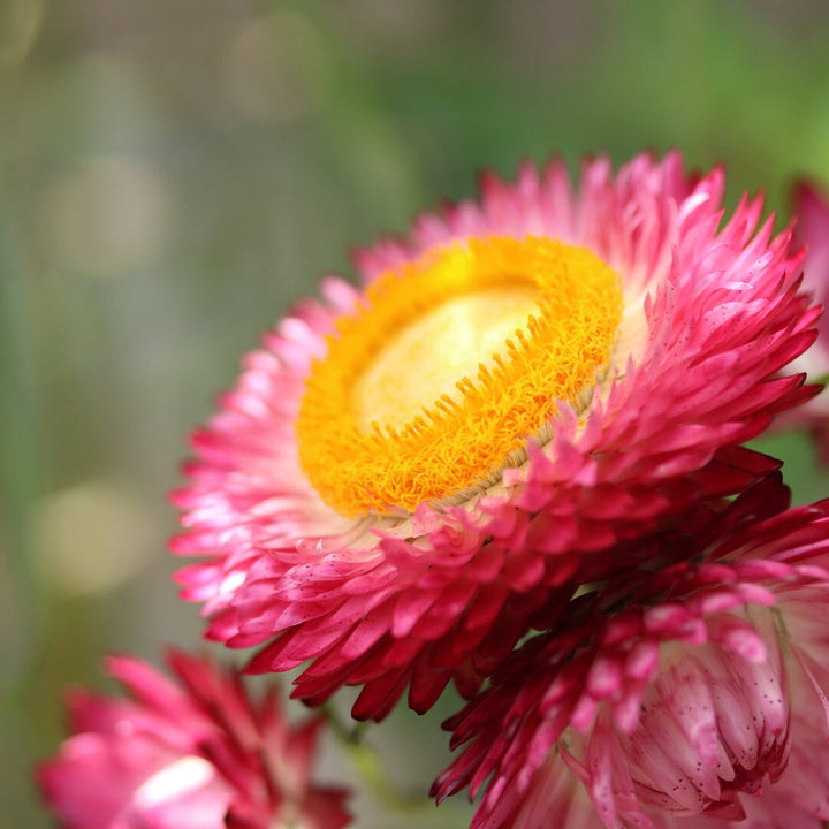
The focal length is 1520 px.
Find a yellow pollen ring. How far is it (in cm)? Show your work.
Pixel: (453, 370)
Opposite edges: (307, 476), (602, 261)
Size in the image = √((602 − 307)² + (476 − 261)²) = 365 px
Actual size ≈ 2.8 cm
Distance = focal length × actual size ÷ size in the image = 1520 × 2.8 ÷ 365 = 11.7 cm
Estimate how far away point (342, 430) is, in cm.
11.9
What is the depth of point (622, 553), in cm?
9.7
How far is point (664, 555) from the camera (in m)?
0.099
